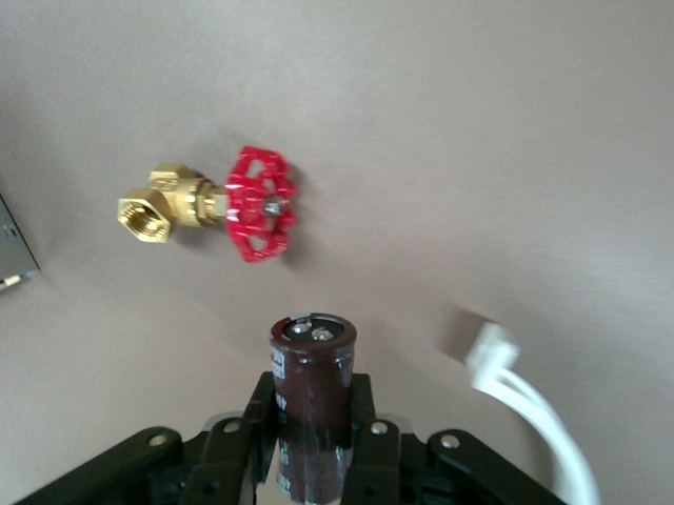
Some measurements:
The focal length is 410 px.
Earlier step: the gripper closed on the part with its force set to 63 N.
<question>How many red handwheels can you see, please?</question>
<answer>There is one red handwheel.</answer>
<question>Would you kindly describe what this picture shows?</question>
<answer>A black gripper holds a dark brown cylindrical capacitor above a pale surface, with a brass valve with a red handwheel, a white cable and part of a grey object also in view.</answer>
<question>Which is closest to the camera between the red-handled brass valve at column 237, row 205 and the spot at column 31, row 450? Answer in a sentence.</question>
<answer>When the red-handled brass valve at column 237, row 205 and the spot at column 31, row 450 are compared by distance to the camera, the closer is the red-handled brass valve at column 237, row 205.</answer>
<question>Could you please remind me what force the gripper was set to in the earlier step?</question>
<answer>63 N</answer>
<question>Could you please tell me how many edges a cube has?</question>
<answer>A cube has twelve edges.</answer>
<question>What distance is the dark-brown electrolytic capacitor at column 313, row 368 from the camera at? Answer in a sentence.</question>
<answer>The dark-brown electrolytic capacitor at column 313, row 368 sits 125mm from the camera.</answer>
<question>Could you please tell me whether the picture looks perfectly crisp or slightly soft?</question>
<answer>Slightly soft</answer>
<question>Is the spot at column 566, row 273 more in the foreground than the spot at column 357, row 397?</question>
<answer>No</answer>
